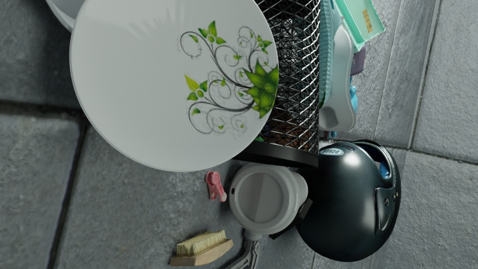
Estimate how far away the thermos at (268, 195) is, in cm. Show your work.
Edge pixels: (228, 199), (306, 199)
Real span parallel to the image plane: about 15.3 cm
Span in the image = 306 - 228 = 78 px
Focal length: about 470 px
Depth = focal length * real span / span in the image = 470 * 15.3 / 78 = 92.2 cm
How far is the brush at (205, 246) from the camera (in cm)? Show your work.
Edge pixels: (169, 261), (232, 240)
Real span parallel to the image plane: about 10.8 cm
Span in the image = sqrt((232 - 169)^2 + (261 - 240)^2) = 66 px
Depth = focal length * real span / span in the image = 470 * 10.8 / 66 = 76.9 cm
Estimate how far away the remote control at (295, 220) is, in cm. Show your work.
Edge pixels: (273, 239), (312, 201)
Real span parallel to the image plane: about 12.2 cm
Span in the image = sqrt((312 - 273)^2 + (239 - 201)^2) = 54 px
Depth = focal length * real span / span in the image = 470 * 12.2 / 54 = 106.2 cm
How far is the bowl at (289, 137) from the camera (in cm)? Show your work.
Edge pixels: (271, 114), (316, 165)
Real span parallel to the image plane: about 14.6 cm
Span in the image = sqrt((316 - 271)^2 + (165 - 114)^2) = 68 px
Depth = focal length * real span / span in the image = 470 * 14.6 / 68 = 100.9 cm
